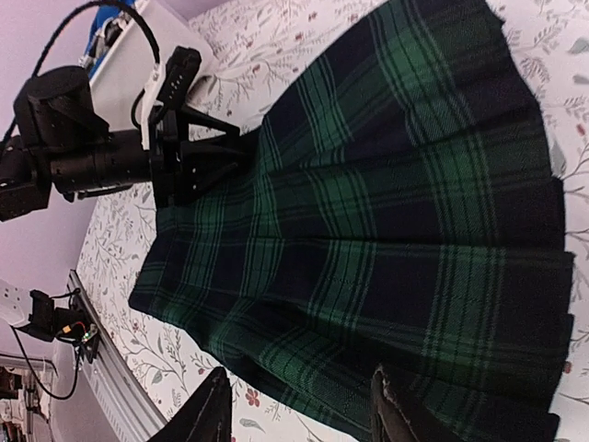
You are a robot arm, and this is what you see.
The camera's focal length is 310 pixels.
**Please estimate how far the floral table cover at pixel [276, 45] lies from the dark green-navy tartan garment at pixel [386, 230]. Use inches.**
13 in

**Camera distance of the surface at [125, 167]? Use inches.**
10 in

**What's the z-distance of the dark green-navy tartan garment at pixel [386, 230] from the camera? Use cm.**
20 cm

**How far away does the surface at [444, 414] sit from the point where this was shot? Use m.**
0.12 m

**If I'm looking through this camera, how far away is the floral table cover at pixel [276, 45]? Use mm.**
394 mm

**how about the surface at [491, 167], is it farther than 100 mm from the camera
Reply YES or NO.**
YES

